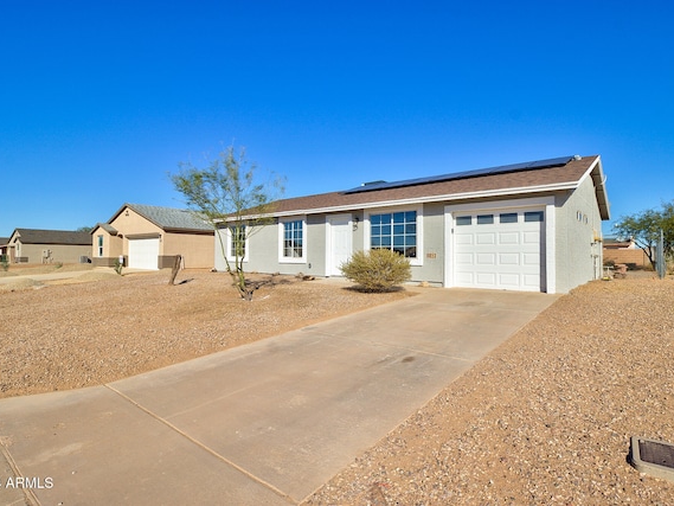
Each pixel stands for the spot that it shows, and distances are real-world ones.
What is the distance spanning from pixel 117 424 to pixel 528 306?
328 inches

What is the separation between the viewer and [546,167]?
11.8m

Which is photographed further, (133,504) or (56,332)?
(56,332)

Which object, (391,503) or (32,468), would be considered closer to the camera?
(391,503)

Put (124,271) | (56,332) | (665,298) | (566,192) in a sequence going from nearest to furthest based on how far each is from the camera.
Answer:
(56,332), (665,298), (566,192), (124,271)

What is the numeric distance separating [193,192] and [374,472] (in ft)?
27.8

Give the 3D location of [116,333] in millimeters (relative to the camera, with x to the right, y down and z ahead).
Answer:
(-4061, 1487, 6680)

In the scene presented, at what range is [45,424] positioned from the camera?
11.4 feet

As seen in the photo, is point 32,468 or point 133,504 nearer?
point 133,504

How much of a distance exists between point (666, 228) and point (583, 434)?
27.3 m

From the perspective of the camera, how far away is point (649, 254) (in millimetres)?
23302

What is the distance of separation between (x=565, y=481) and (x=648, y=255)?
2970cm

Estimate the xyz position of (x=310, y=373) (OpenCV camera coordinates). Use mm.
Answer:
(-332, 1556, 4586)

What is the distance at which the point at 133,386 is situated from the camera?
173 inches

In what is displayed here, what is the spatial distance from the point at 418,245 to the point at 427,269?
3.04ft

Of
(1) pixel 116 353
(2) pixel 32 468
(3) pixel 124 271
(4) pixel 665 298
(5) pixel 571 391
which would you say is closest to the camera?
(2) pixel 32 468

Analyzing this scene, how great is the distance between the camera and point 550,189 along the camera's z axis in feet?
32.7

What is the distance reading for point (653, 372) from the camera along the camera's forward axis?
13.4ft

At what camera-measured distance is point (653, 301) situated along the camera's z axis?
807 cm

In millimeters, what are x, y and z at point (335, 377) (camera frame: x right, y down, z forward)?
(-11, 1554, 4440)

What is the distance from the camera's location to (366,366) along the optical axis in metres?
4.77

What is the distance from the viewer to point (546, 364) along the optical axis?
449cm

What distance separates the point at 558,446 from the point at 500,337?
3357 millimetres
